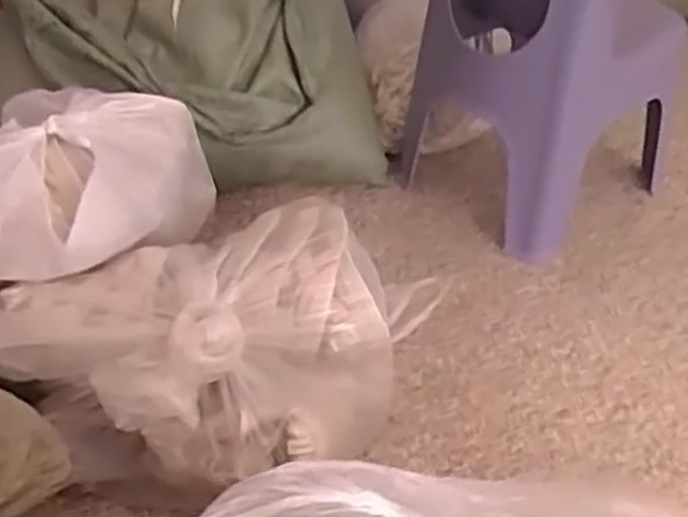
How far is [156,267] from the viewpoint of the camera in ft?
3.338

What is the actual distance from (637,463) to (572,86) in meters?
0.554

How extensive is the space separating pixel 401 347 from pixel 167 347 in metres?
0.409

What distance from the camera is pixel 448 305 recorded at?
1.285m

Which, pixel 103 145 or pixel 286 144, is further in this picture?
pixel 286 144

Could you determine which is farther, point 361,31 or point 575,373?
point 361,31

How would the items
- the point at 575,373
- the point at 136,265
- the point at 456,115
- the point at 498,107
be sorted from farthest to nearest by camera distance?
the point at 456,115
the point at 498,107
the point at 575,373
the point at 136,265

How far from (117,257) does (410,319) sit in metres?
0.426

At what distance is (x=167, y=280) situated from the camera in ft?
3.184

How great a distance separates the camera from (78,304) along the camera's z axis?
0.972m

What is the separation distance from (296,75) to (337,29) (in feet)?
0.376

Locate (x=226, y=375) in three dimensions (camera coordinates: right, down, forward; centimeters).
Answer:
(-12.8, 12.7, 91.3)

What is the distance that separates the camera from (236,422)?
0.916 metres

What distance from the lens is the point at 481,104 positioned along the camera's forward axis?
53.15 inches

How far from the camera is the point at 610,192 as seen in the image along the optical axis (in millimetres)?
1477

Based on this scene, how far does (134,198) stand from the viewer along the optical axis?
3.450ft

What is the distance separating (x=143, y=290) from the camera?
3.232 feet

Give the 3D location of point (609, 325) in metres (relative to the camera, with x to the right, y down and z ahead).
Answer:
(0.406, 0.103, 1.257)

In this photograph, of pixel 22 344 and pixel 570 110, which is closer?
pixel 22 344

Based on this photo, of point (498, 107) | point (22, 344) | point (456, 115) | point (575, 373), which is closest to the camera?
point (22, 344)

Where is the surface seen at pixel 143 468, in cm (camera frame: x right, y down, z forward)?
(-24.2, 25.3, 101.5)

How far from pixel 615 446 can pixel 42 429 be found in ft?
2.326

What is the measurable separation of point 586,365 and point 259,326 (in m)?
0.508
